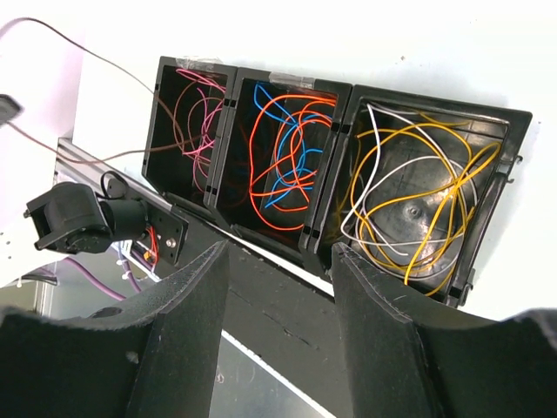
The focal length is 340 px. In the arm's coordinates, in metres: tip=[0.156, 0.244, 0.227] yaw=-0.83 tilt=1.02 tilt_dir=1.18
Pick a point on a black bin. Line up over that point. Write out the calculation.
Black bin: at (409, 215)
Spot straight below the gripper: (409, 226)
Offset right in the picture ≈ -0.001 m
Offset up in the picture ≈ 0.011 m
Picture right, in the arm's axes = (cos(yaw), sin(yaw)) = (cos(-0.83), sin(-0.83)) = (0.675, -0.738)
Picture up, in the arm's axes = (-sin(yaw), cos(yaw)) = (0.738, 0.675)
Move = offset right * picture right + offset up * picture up = -0.001 * (0.675, -0.738) + 0.011 * (0.738, 0.675) = (0.007, 0.008) m
Goal = tip + move = (0.156, 0.244) + (0.007, 0.008) = (0.163, 0.252) m
Length of the move = sqrt(0.007^2 + 0.008^2) = 0.011 m
Lined up before the move (within 0.02 m)? 0.011 < 0.02, so yes
